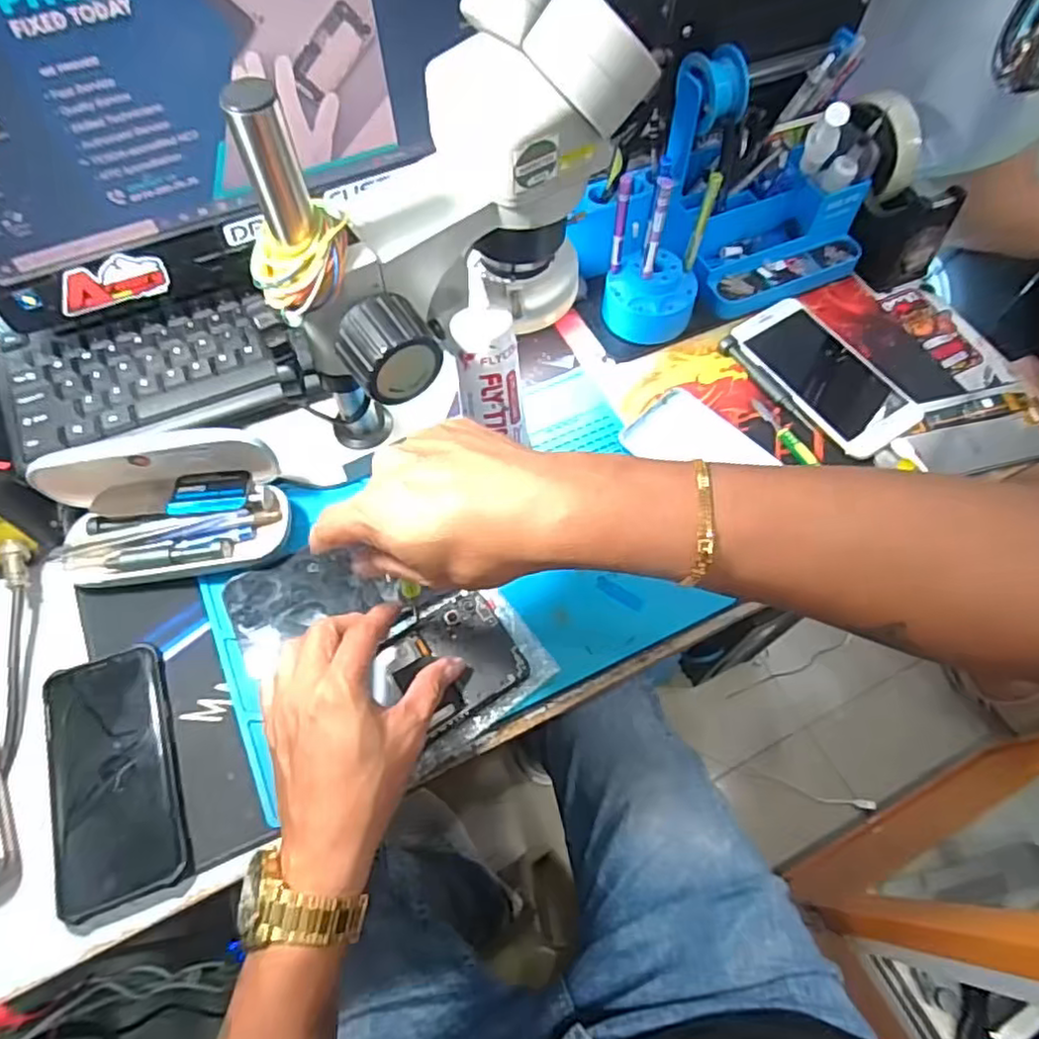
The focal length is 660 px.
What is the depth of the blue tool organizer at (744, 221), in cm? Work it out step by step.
Edge pixels: (586, 280), (868, 178)
Physical size across the view ≈ 24.7 cm
Size in the image = sqrt((868 - 586)^2 + (280 - 178)^2) = 300 px
Depth = focal length * physical size / size in the image = 660 * 24.7 / 300 = 54.3 cm
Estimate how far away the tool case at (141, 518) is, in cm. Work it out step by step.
Edge pixels: (33, 488), (277, 456)
Physical size across the view ≈ 17.0 cm
Size in the image = sqrt((277 - 33)^2 + (488 - 456)^2) = 246 px
Depth = focal length * physical size / size in the image = 660 * 17.0 / 246 = 45.6 cm
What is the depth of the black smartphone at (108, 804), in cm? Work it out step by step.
Edge pixels: (91, 661), (121, 907)
Physical size across the view ≈ 15.3 cm
Size in the image = sqrt((121 - 91)^2 + (907 - 661)^2) = 248 px
Depth = focal length * physical size / size in the image = 660 * 15.3 / 248 = 40.7 cm
